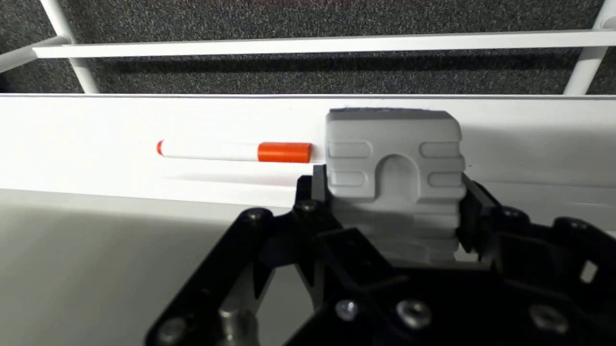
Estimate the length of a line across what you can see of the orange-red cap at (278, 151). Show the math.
True size ≈ 4.5 cm
Edge pixels: (257, 151), (312, 153)
Size in the image = √((312 - 257)² + (153 - 151)²) = 55 px
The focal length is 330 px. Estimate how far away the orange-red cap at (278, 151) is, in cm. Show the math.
Distance from the camera = focal length · true size / size in the image = 330 · 4.5 / 55 = 27.0 cm
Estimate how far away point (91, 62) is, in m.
1.025
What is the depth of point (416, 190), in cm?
14.9
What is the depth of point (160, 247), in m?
0.633
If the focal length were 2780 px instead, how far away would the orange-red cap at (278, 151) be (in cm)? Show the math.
Distance from the camera = focal length · true size / size in the image = 2780 · 4.5 / 55 = 227.5 cm
